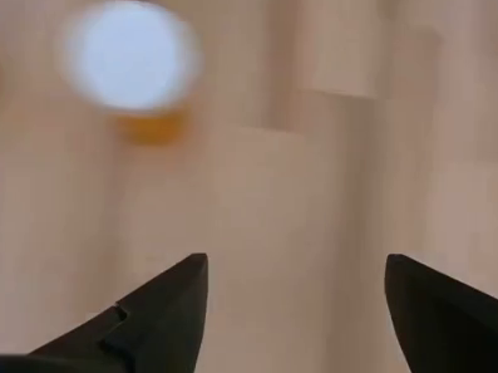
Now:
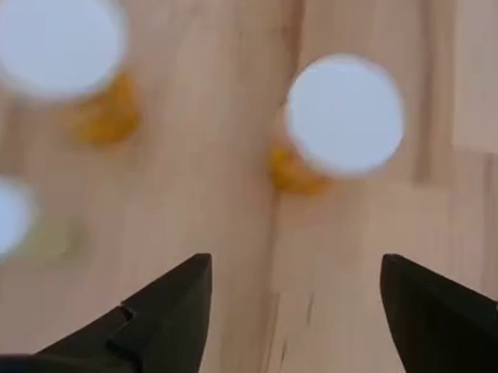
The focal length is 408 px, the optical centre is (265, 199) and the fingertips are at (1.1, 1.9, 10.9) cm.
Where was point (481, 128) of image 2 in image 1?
[337, 72]
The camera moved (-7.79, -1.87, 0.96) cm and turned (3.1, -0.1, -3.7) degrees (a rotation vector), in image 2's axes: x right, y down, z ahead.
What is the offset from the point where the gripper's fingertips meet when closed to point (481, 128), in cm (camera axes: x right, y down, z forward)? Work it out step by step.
Match in image 1: (337, 72)
Lens distortion: small
Without the rotation = (337, 72) rotated by (-3.1, 0.1, 3.7) degrees = (344, 101)
Shift in x = 344 − 481 = -137 px
Pixels from centre = 344 − 265 = 79 px
Depth = (focal length × move right − pixels from centre × move ahead) ÷ shift = (408 × (-7.79) − 79 × 0.96) ÷ (-137) = (-3178.32 − 75.84) ÷ (-137) = -3254.16 ÷ (-137) = 23.8 cm
Right of the camera = (x − centre x) × depth ÷ focal length = (481 − 265) × 23.8 ÷ 408 = 12.6 cm
Down from the camera = (y − centre y) × depth ÷ focal length = (128 − 199) × 23.8 ÷ 408 = -4.1 cm
From the fingertips = (right, down, depth) − fingertips = (12.6, -4.1, 23.8) − (1.1, 1.9, 10.9) = (11.5, -6.0, 12.9) cm
Would closing now pinch that exact spot? no
